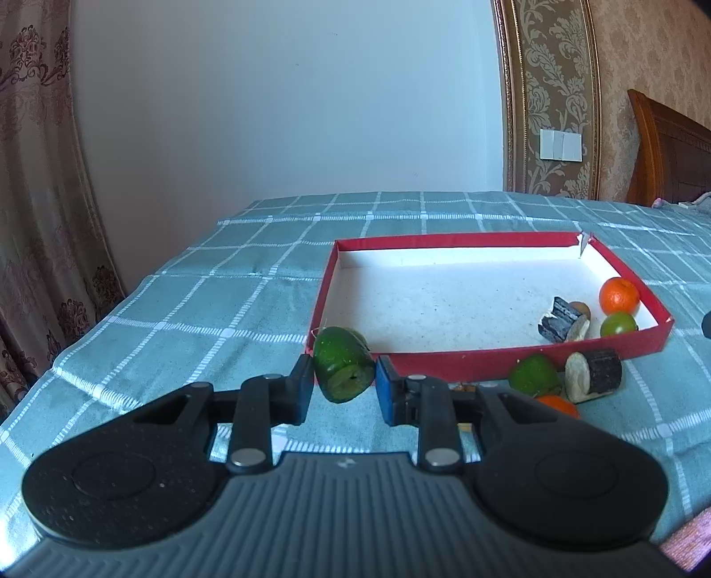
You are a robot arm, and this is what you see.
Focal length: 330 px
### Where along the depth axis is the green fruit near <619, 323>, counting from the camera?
19 cm

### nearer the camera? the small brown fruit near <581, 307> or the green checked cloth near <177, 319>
the small brown fruit

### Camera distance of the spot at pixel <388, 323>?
28 cm

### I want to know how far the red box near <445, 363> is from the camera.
20 cm

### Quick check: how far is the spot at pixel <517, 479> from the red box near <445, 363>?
15 cm

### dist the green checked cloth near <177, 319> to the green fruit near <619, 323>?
41 cm

